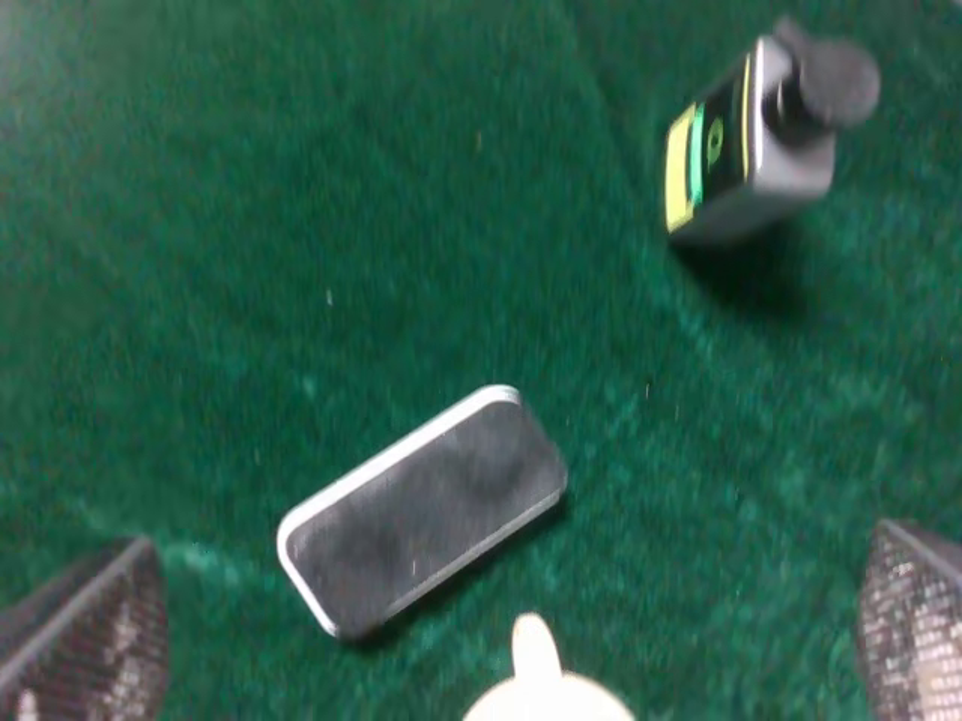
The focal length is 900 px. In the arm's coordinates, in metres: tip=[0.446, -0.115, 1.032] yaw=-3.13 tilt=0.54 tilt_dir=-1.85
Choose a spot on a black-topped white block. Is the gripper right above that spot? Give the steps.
Black-topped white block: at (421, 511)
Where the gripper would land: (380, 514)
Offset right in the picture: about 0.017 m
Offset up in the picture: about 0.002 m
Picture right, in the arm's axes = (cos(yaw), sin(yaw)) = (cos(-3.13), sin(-3.13)) = (-1.000, -0.012)
Picture up, in the arm's axes = (-sin(yaw), cos(yaw)) = (0.012, -1.000)
Move = offset right * picture right + offset up * picture up = 0.017 * (-1.000, -0.012) + 0.002 * (0.012, -1.000) = (-0.017, -0.002) m
Goal = tip + move = (0.446, -0.115) + (-0.017, -0.002) = (0.429, -0.117) m
Length of the move = sqrt((-0.017)^2 + (-0.002)^2) = 0.017 m
Lined up (within 0.02 m)? 0.017 < 0.02, so yes
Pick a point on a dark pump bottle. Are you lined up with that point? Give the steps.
Dark pump bottle: at (750, 141)
Where the gripper would land: (380, 514)
Offset right in the picture: about 0.146 m
Offset up in the picture: about 0.151 m
Picture right, in the arm's axes = (cos(yaw), sin(yaw)) = (cos(-3.13), sin(-3.13)) = (-1.000, -0.012)
Picture up, in the arm's axes = (-sin(yaw), cos(yaw)) = (0.012, -1.000)
Move = offset right * picture right + offset up * picture up = 0.146 * (-1.000, -0.012) + 0.151 * (0.012, -1.000) = (-0.144, -0.153) m
Goal = tip + move = (0.446, -0.115) + (-0.144, -0.153) = (0.302, -0.268) m
Length of the move = sqrt((-0.144)^2 + (-0.153)^2) = 0.210 m
Lined up (within 0.02 m)? 0.210 >= 0.02, so no
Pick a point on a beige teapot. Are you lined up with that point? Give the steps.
Beige teapot: at (532, 685)
Where the gripper would land: (380, 514)
Offset right in the picture: about 0.061 m
Offset up in the picture: about -0.070 m
Picture right, in the arm's axes = (cos(yaw), sin(yaw)) = (cos(-3.13), sin(-3.13)) = (-1.000, -0.012)
Picture up, in the arm's axes = (-sin(yaw), cos(yaw)) = (0.012, -1.000)
Move = offset right * picture right + offset up * picture up = 0.061 * (-1.000, -0.012) + (-0.070) * (0.012, -1.000) = (-0.062, 0.069) m
Goal = tip + move = (0.446, -0.115) + (-0.062, 0.069) = (0.384, -0.046) m
Length of the move = sqrt((-0.062)^2 + 0.069^2) = 0.093 m
Lined up (within 0.02 m)? 0.093 >= 0.02, so no
